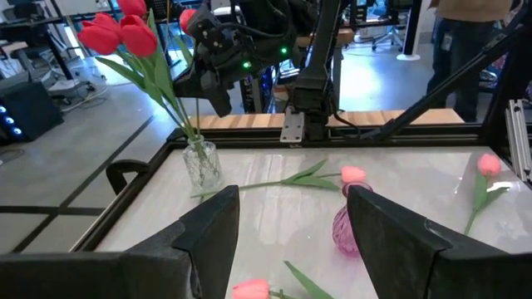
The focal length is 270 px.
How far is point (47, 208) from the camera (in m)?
1.849
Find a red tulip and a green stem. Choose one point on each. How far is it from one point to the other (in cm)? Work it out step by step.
Red tulip: pixel (137, 34), depth: about 33.7 cm
Green stem: pixel (474, 213), depth: about 41.9 cm
Difference across the image: about 54.6 cm
Depth difference = 41.9 - 33.7 = 8.2 cm
Straight-line distance = sqrt(difference across the image^2 + depth difference^2) = sqrt(54.6^2 + 8.2^2) = 55.2 cm
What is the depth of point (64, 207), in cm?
183.7
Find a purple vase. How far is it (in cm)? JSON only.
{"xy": [342, 232], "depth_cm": 36.4}
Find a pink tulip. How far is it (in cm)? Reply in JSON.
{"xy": [488, 164], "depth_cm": 47.4}
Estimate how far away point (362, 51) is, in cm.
401.7
